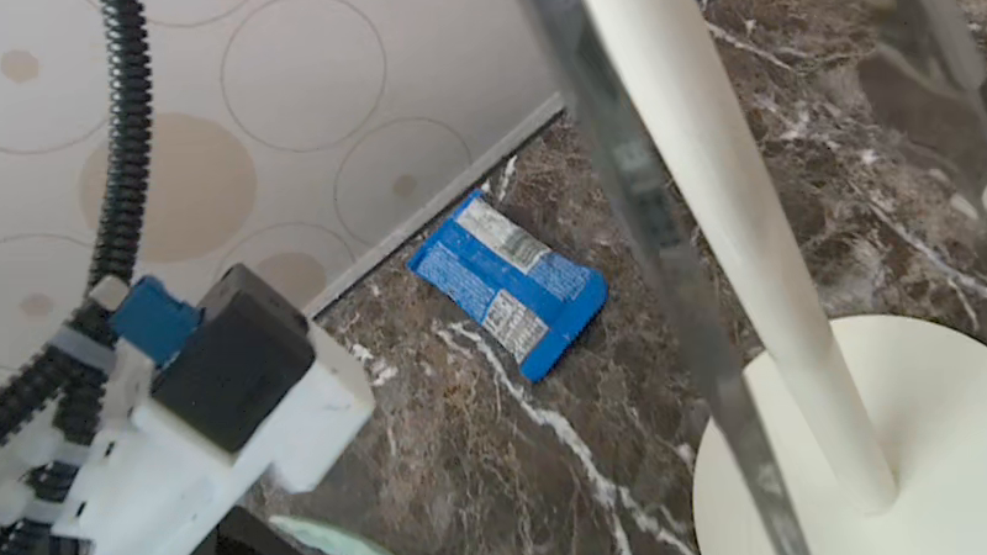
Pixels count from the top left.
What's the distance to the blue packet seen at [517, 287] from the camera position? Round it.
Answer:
The blue packet seen at [517, 287] sits about 45 centimeters away.
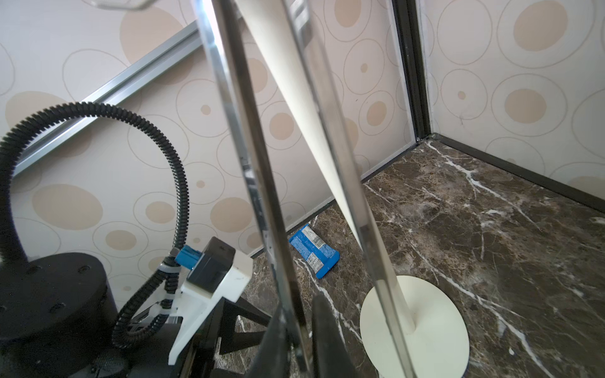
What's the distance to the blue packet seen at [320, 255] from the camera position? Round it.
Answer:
The blue packet seen at [320, 255] sits about 44 centimeters away.
